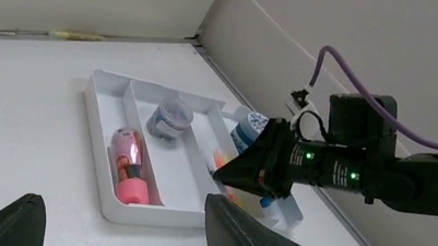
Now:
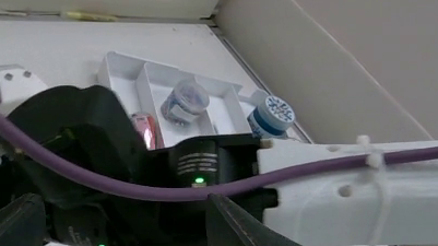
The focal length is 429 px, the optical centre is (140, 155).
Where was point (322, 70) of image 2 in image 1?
[302, 87]
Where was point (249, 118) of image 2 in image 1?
[232, 133]
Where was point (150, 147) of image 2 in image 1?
[136, 161]
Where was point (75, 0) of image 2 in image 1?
[63, 20]
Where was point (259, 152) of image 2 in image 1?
moved
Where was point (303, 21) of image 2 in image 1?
[282, 40]
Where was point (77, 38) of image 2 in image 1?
[64, 57]
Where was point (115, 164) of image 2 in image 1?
moved
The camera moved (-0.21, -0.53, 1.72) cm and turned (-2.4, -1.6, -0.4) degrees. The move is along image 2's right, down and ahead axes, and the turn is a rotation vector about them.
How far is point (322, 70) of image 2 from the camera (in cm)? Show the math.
In image 1: (302, 87)
Lens distortion: small
Without the rotation = (302, 87) rotated by (2.4, 1.6, 0.4) degrees = (318, 69)
Shift in x = 318 - 322 = -4 px, too small to triangulate
Estimated depth ≈ 83.5 cm
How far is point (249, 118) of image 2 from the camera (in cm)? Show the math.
In image 1: (232, 133)
Lens distortion: small
Without the rotation = (232, 133) rotated by (2.4, 1.6, 0.4) degrees = (245, 115)
Shift in x = 245 - 249 = -4 px, too small to triangulate
Estimated depth ≈ 73.2 cm
